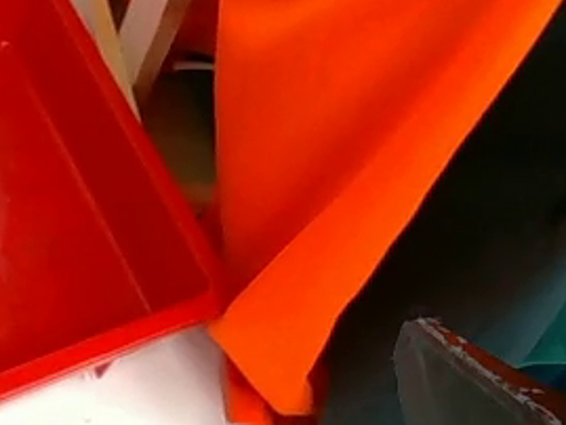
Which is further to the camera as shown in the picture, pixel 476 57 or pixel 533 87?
pixel 533 87

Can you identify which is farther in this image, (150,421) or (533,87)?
(150,421)

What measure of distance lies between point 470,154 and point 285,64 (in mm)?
98

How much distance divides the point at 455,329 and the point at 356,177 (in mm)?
90

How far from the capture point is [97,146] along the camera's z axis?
0.536 metres

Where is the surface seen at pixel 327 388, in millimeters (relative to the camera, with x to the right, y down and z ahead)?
(24, 100, 472)

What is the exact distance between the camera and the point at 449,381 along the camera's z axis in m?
0.125

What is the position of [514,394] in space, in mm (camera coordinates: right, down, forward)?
(29, 23, 107)

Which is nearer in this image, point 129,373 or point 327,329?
point 327,329

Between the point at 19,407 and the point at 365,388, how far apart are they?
198 mm

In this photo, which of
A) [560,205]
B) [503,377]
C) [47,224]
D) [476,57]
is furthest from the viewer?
[47,224]

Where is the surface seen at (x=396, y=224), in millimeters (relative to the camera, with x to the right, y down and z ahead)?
(48, 5, 367)

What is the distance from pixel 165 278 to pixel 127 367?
0.200 feet

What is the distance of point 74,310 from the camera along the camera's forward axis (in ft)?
1.665

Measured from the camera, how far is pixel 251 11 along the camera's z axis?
421 mm

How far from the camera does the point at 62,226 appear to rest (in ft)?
1.757

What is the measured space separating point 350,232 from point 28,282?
23.0 centimetres

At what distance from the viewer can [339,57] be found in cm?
36.6

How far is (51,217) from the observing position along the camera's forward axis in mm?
535

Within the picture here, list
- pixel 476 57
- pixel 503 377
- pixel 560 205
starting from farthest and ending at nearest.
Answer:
1. pixel 560 205
2. pixel 476 57
3. pixel 503 377

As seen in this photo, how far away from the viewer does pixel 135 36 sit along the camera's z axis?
55.3 cm

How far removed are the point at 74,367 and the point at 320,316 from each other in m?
0.130

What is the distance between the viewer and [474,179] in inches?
16.14
